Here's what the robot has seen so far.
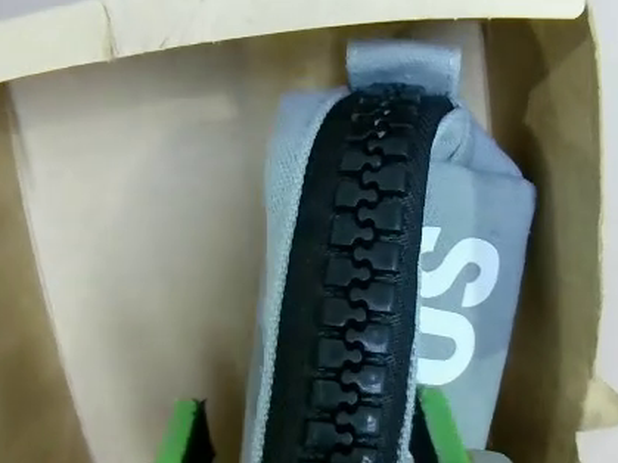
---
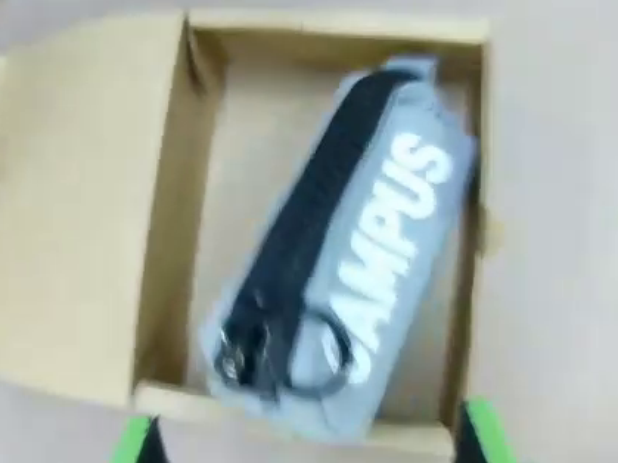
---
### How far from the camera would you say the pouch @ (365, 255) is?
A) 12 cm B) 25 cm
B

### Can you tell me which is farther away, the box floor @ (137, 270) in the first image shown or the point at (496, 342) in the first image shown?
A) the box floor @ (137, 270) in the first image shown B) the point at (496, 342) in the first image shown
A

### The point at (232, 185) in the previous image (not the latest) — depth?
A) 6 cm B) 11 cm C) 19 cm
C

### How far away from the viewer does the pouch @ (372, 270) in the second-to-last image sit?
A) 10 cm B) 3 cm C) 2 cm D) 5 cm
A

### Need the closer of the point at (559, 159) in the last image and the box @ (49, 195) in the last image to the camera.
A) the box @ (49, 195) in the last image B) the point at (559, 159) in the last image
A

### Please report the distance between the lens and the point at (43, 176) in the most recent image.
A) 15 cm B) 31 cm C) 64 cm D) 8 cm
B

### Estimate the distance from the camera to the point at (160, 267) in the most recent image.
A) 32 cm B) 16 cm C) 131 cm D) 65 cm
A

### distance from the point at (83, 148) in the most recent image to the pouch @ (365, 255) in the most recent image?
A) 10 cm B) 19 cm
B

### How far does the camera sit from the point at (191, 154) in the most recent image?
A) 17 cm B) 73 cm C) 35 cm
C

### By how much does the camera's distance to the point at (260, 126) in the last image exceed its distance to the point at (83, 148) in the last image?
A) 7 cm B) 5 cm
A

